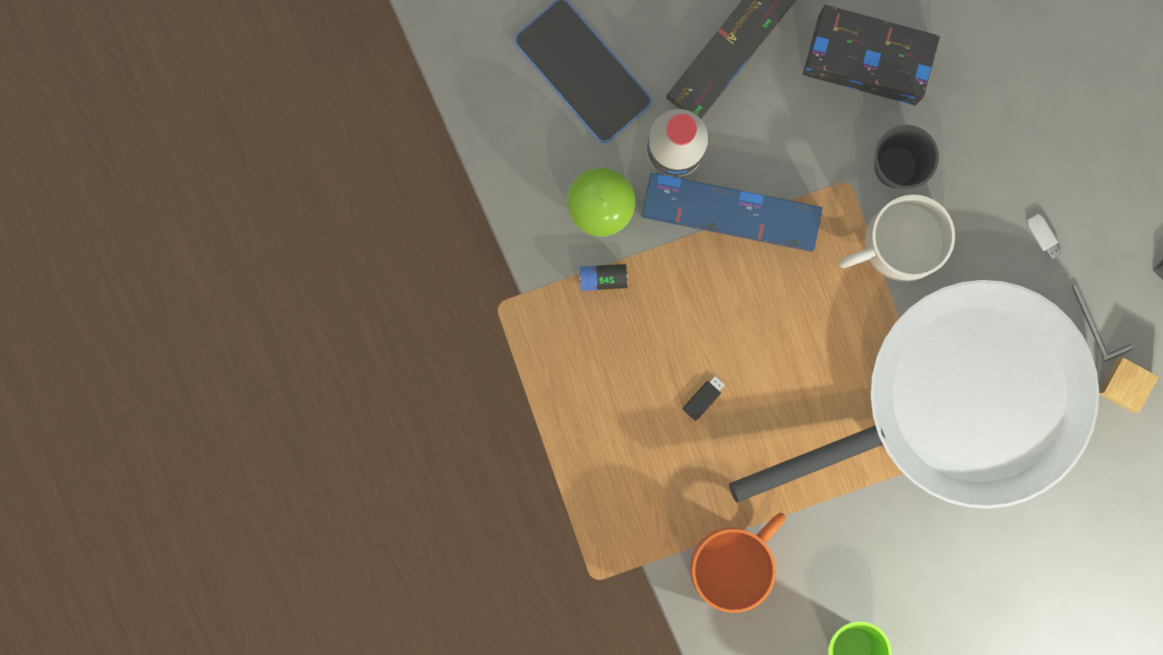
Tell me the distance from the viewpoint to pixel <983, 98>. Measure in m. Reply in plain English. -> Pixel <983, 98> sits about 3.25 metres away.
Tell me the distance from the viewpoint to the cup at <905, 157>. Measure in m. Reply in plain English. -> The cup at <905, 157> sits about 3.24 metres away.
Tell me the distance from the viewpoint to the phone at <582, 71>. Measure in m. Reply in plain English. -> The phone at <582, 71> sits about 3.24 metres away.
Tell me the distance from the viewpoint to pixel <58, 307>. Measure in m. Reply in plain English. -> Pixel <58, 307> sits about 4.04 metres away.
Tell me the distance from the viewpoint to the bottle at <676, 143>. Measure in m. Reply in plain English. -> The bottle at <676, 143> sits about 3.02 metres away.
Tell me the distance from the viewpoint to pixel <1072, 397>. Measure in m. Reply in plain English. -> Pixel <1072, 397> sits about 3.22 metres away.
